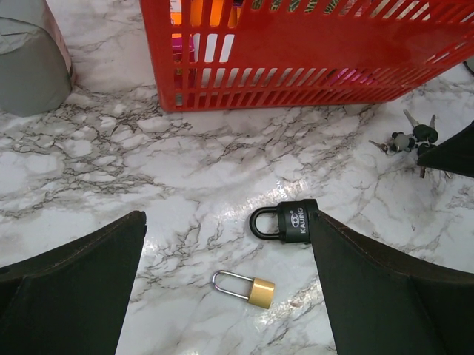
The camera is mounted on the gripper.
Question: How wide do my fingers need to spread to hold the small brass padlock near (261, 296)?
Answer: Probably around 2.4 cm.

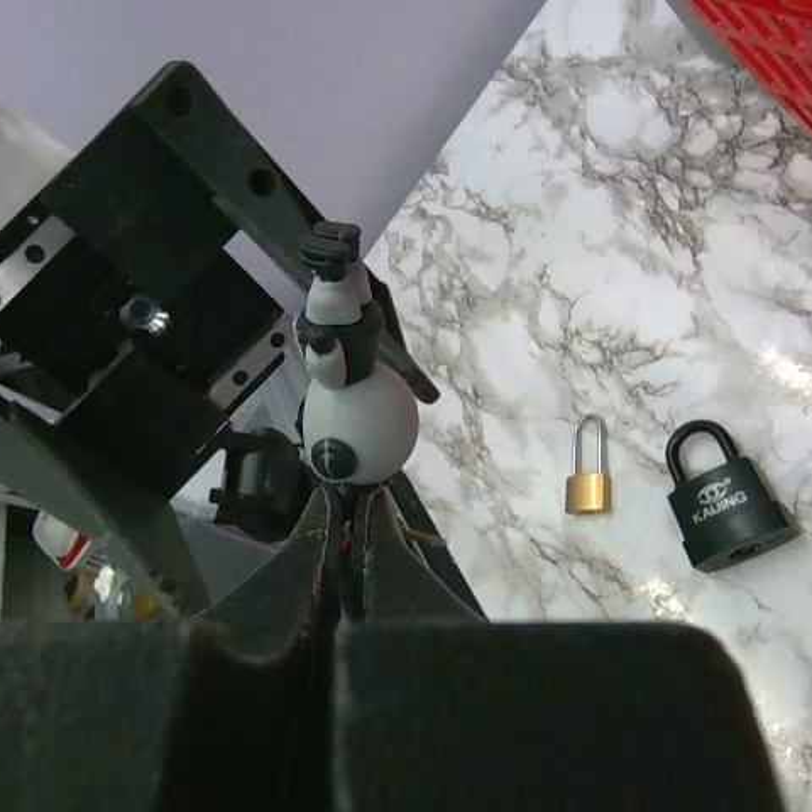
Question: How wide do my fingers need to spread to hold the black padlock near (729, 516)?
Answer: Probably around 5.1 cm.

